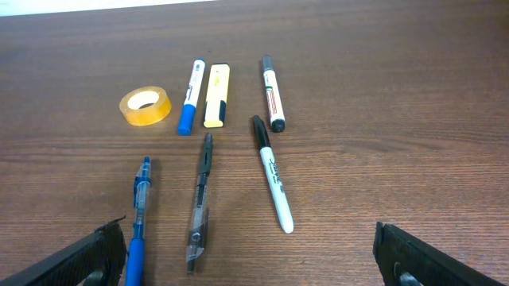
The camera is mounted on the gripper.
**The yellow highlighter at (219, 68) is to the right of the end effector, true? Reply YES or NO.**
NO

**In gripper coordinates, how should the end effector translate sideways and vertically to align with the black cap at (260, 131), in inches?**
right 0.3 in, then down 1.4 in

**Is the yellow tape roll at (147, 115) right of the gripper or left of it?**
left

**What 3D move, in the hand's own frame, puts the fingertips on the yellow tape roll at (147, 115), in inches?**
left 4.9 in, then down 1.0 in, then forward 8.5 in

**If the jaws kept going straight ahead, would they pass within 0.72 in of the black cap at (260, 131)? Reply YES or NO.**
NO

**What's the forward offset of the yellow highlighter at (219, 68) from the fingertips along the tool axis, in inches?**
approx. 11.4 in

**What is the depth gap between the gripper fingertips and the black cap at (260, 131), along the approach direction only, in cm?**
approx. 18.7 cm

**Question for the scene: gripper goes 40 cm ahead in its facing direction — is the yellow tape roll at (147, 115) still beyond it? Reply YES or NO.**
NO

